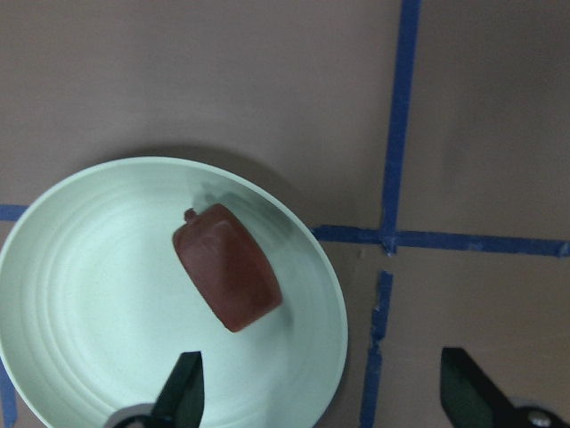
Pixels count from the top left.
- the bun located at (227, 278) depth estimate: 20.5 cm
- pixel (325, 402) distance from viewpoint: 24.2 cm
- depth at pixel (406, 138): 23.4 cm
